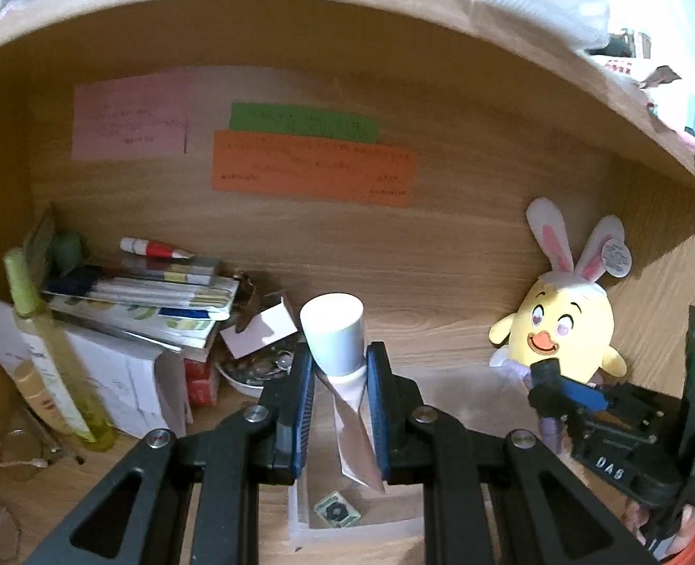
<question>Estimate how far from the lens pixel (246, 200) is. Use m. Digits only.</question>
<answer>0.315</answer>
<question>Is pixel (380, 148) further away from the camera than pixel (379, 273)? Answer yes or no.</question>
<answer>no</answer>
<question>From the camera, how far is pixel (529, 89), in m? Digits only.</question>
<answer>0.251</answer>
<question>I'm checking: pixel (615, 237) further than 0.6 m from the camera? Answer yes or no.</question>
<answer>no</answer>
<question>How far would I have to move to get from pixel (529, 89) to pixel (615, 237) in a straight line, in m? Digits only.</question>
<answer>0.242</answer>
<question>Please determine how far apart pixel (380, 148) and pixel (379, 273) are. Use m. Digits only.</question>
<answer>0.147</answer>
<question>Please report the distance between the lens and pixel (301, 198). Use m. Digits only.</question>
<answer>0.324</answer>
